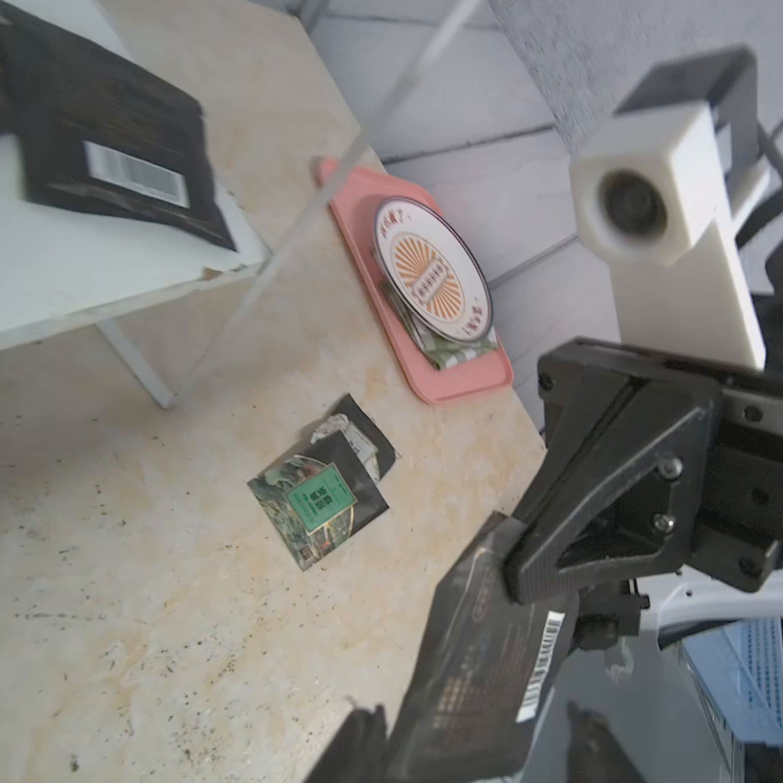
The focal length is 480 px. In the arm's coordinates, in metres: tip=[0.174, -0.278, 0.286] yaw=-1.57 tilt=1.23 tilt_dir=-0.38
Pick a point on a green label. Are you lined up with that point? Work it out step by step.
Green label: pixel (319, 497)
Spot straight below the gripper: (88, 774)
Error right in the picture: about 0.094 m
Error up in the picture: about 0.181 m
Picture right, in the arm's axes = (cos(yaw), sin(yaw)) = (cos(-1.57), sin(-1.57)) = (0.001, -1.000)
Picture up, in the arm's axes = (-sin(yaw), cos(yaw)) = (1.000, 0.001)
Move = error right * picture right + error up * picture up = 0.094 * (0.001, -1.000) + 0.181 * (1.000, 0.001) = (0.181, -0.094) m
New position = tip + move = (0.174, -0.278) + (0.181, -0.094) = (0.355, -0.372) m
Distance to move = sqrt(0.181^2 + (-0.094)^2) = 0.204 m
Lined up (within 0.02 m)? 0.204 >= 0.02, so no
